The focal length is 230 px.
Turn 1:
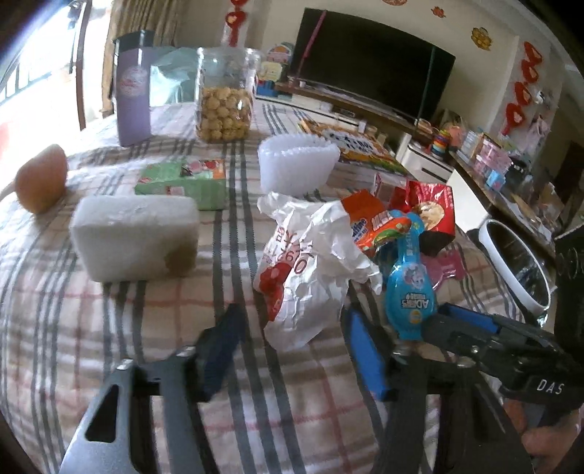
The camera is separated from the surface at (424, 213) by 8 in.
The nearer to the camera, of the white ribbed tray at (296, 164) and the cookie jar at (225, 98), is the white ribbed tray.
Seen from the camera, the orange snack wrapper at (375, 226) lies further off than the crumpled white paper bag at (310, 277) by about 3 in.
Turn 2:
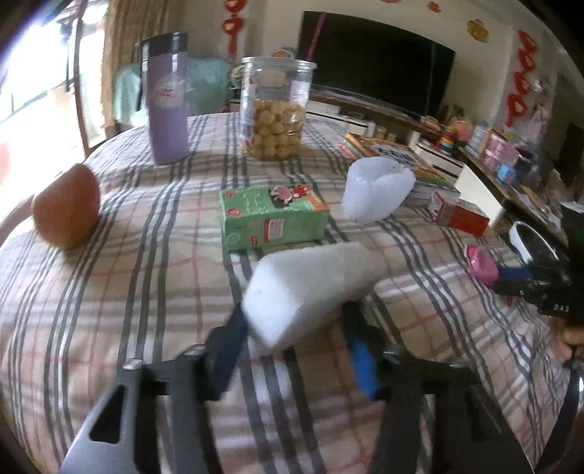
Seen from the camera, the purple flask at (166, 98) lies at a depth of 8 in.
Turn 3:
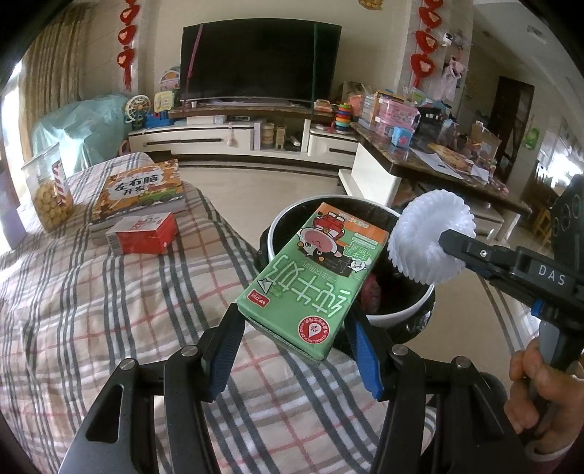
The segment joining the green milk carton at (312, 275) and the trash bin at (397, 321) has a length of 5 in.
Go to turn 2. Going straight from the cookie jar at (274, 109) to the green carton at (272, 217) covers 7 in.
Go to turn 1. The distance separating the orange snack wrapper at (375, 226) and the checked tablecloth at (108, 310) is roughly 8 in.
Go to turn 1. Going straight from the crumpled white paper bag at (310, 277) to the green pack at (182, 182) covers 6 in.
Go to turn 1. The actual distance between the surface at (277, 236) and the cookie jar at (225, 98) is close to 11 in.
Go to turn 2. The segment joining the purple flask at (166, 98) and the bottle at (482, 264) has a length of 17 in.
